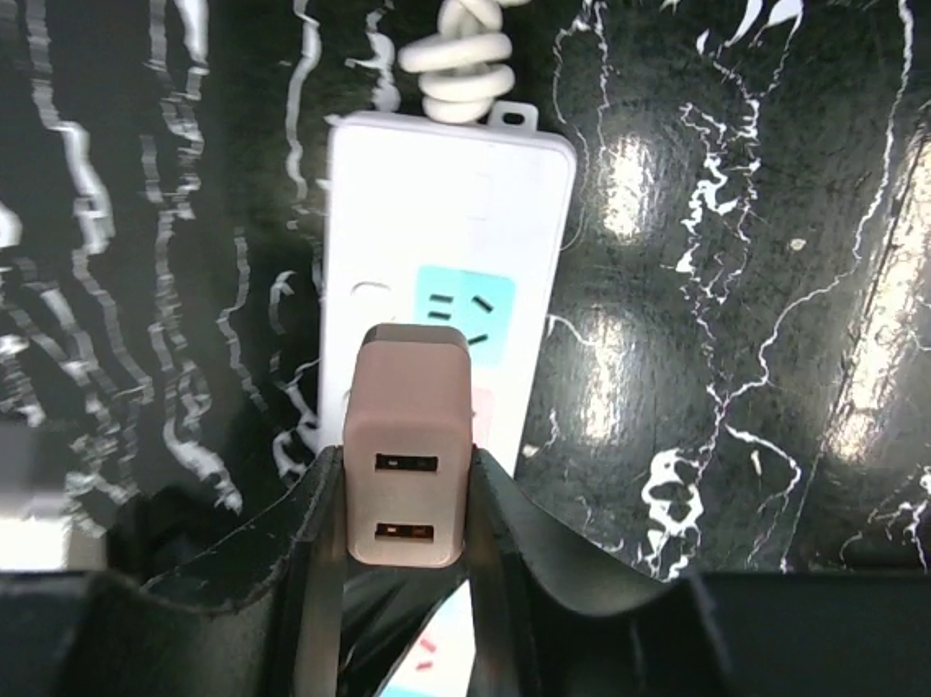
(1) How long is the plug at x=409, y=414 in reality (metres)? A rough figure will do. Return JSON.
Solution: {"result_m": 0.05}
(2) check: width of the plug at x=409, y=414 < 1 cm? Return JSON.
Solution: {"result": false}
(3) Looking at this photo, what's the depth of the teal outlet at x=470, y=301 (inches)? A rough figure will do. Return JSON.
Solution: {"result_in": 9}
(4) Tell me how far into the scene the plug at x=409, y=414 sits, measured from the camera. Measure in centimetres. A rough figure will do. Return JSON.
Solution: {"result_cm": 12}
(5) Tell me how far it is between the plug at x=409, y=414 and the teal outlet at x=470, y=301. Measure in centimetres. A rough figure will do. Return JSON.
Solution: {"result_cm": 10}
